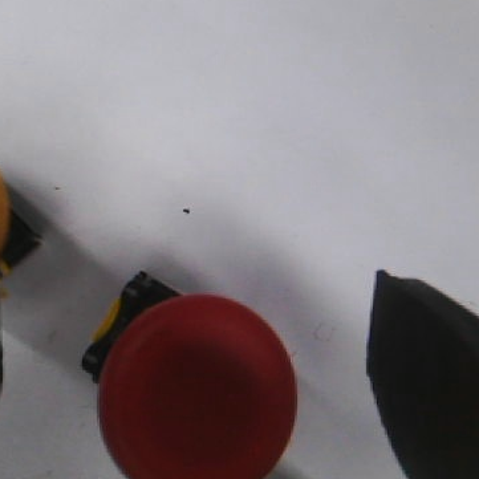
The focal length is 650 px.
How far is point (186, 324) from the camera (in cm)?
12.6
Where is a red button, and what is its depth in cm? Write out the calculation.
Location: (199, 396)
Endpoints: (100, 400), (296, 400)
Size in pixels = 296 - 100 = 196 px
Physical size ≈ 3.8 cm
Depth = focal length × physical size / size in pixels = 650 × 3.8 / 196 = 12.6 cm
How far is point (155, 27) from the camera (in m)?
0.210
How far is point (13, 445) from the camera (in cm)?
18.9
